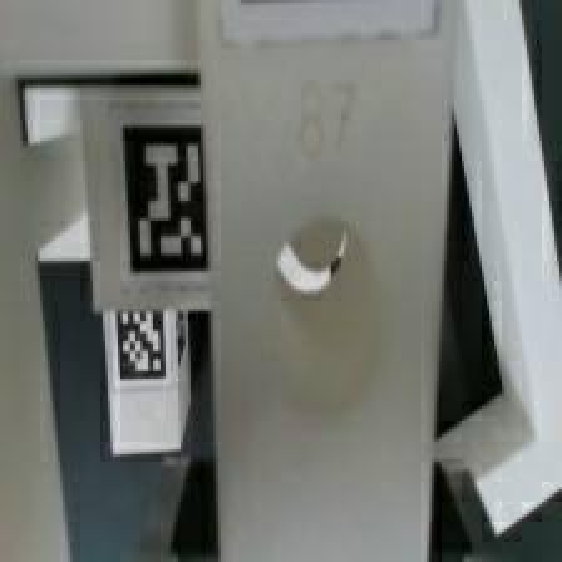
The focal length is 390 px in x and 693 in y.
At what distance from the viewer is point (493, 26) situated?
161mm

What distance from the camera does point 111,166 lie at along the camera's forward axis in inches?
3.76

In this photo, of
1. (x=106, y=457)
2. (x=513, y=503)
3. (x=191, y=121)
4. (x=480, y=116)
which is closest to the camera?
(x=191, y=121)

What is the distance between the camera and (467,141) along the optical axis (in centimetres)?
18.8

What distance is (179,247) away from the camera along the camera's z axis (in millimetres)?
99

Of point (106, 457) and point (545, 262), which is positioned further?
point (106, 457)

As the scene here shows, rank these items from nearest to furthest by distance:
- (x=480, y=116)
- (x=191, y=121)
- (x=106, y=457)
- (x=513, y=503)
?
(x=191, y=121) → (x=480, y=116) → (x=513, y=503) → (x=106, y=457)

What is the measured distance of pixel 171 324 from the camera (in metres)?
0.17

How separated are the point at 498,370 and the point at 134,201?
0.19 meters

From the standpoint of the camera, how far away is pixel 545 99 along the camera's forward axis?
0.635 ft

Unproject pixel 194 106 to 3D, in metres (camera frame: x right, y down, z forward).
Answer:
(-0.021, -0.022, 0.093)

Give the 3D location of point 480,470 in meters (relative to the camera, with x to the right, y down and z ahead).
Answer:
(0.095, 0.053, 0.193)

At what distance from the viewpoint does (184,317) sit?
0.20m

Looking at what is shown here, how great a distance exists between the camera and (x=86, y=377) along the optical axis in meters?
0.21

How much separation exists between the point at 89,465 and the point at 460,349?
20.3cm

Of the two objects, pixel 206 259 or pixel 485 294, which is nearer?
pixel 206 259

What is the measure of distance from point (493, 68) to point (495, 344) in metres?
0.09

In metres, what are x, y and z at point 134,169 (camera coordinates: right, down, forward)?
(-0.036, -0.015, 0.096)

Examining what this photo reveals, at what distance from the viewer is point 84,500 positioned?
21.9 centimetres

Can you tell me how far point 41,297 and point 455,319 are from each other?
0.21 metres

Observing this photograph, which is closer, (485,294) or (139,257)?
(139,257)

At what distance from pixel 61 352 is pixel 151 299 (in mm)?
135
